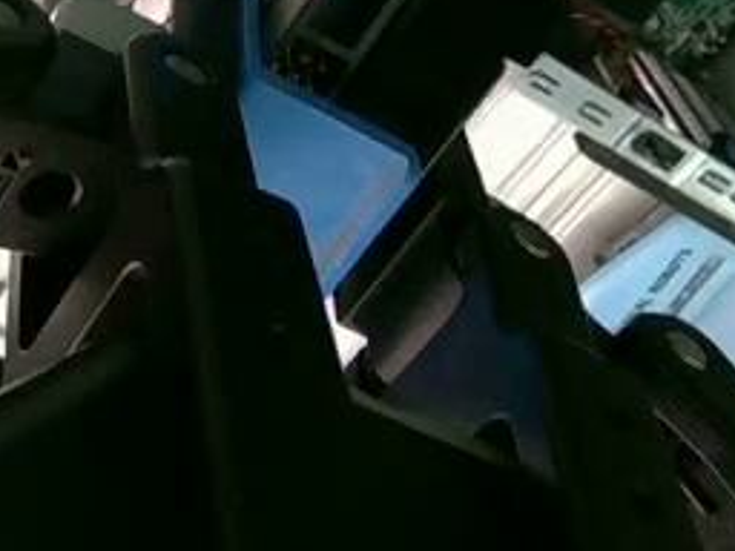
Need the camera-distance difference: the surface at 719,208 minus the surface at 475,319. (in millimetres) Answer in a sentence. With the surface at 475,319 set to zero depth, the surface at 719,208 sits at 288 millimetres.
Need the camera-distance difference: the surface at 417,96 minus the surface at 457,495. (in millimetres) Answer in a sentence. With the surface at 457,495 set to zero depth, the surface at 417,96 sits at 46 millimetres.
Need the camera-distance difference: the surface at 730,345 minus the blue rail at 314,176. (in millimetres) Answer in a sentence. With the blue rail at 314,176 set to zero depth, the surface at 730,345 sits at 515 millimetres.
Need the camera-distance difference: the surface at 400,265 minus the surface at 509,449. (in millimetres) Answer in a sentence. With the surface at 509,449 set to zero depth, the surface at 400,265 sits at 36 millimetres.
